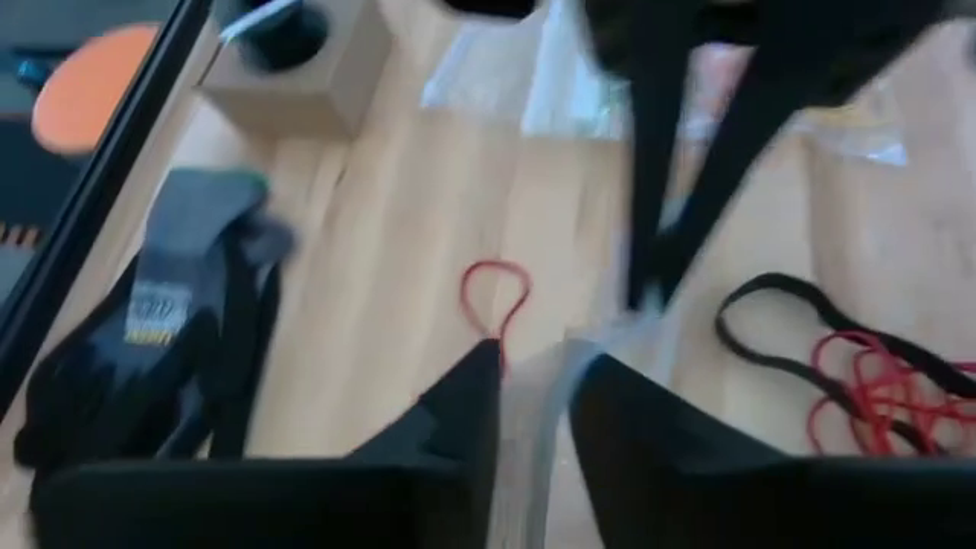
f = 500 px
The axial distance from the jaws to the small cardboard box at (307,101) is 26 cm.
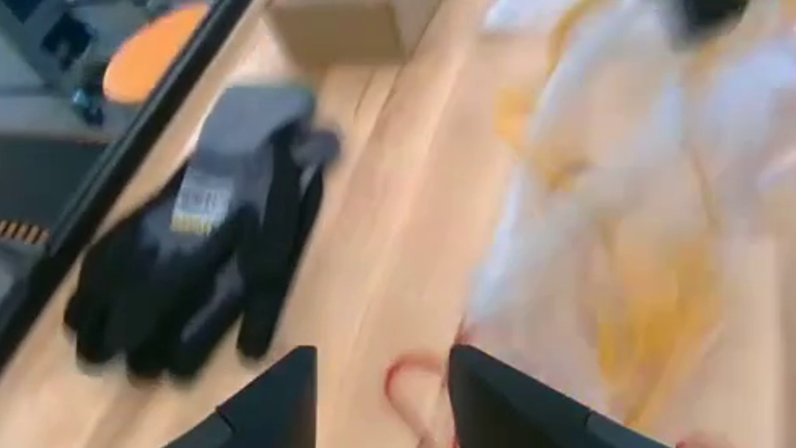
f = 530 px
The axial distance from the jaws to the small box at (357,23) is 31 cm.
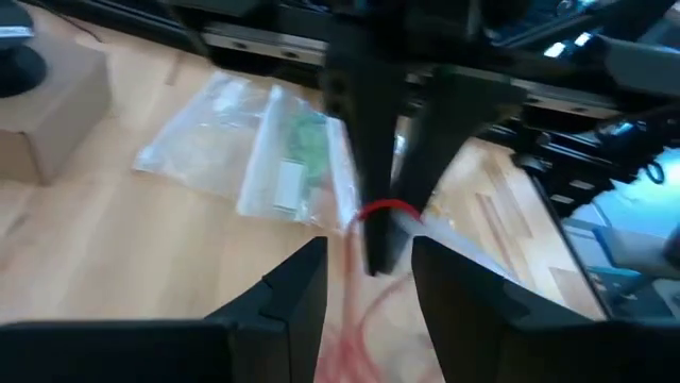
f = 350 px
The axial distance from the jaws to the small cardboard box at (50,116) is 13 cm.
